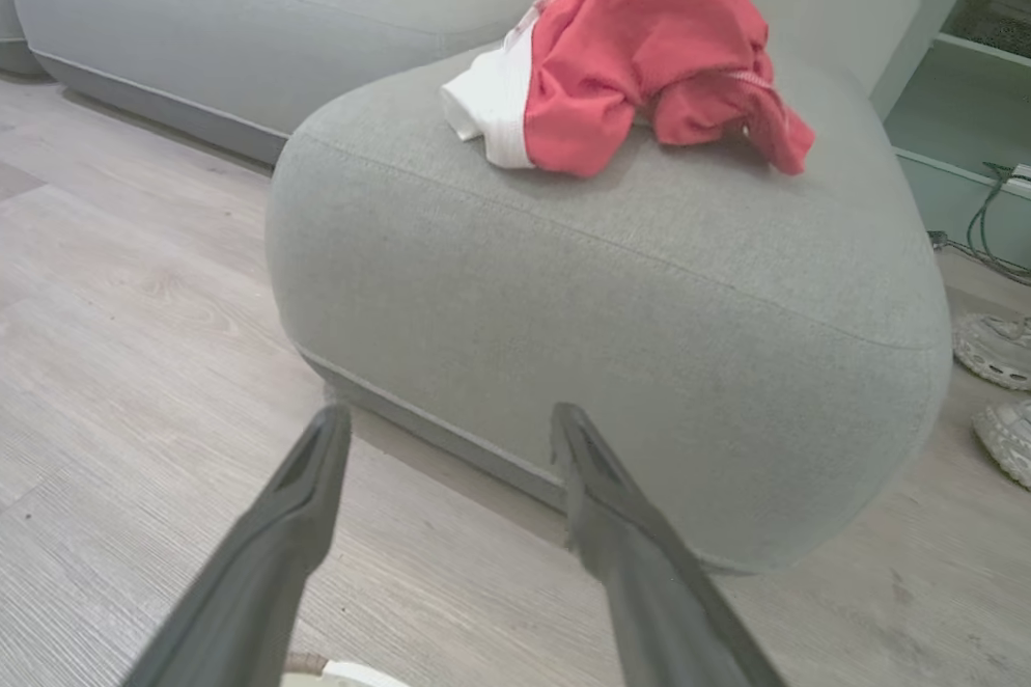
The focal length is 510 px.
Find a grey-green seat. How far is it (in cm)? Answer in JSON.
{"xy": [634, 290], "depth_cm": 35.6}
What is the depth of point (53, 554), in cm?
48.9
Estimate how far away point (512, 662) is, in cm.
47.6
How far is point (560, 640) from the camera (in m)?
0.495
